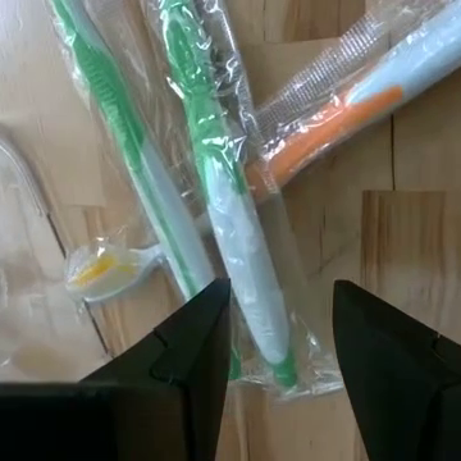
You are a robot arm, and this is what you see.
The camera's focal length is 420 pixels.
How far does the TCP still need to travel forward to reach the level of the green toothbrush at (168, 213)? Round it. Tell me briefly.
The approach-axis offset between the TCP and the green toothbrush at (168, 213) is 2 centimeters.
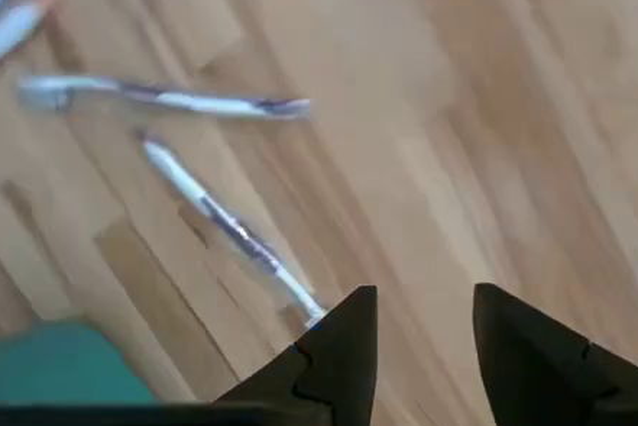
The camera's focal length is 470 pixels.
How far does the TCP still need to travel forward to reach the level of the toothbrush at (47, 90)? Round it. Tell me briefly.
The approach-axis offset between the TCP and the toothbrush at (47, 90) is 20 centimeters.
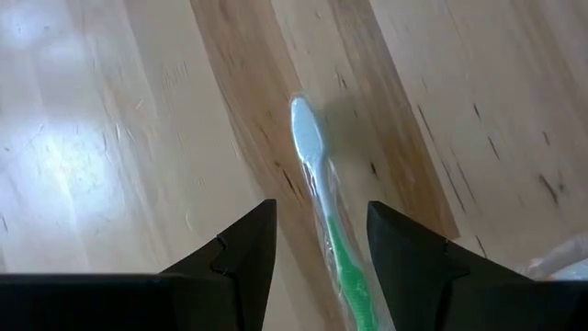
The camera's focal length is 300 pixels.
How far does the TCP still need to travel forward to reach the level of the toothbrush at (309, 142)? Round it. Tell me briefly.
The approach-axis offset between the TCP and the toothbrush at (309, 142) is 4 centimeters.
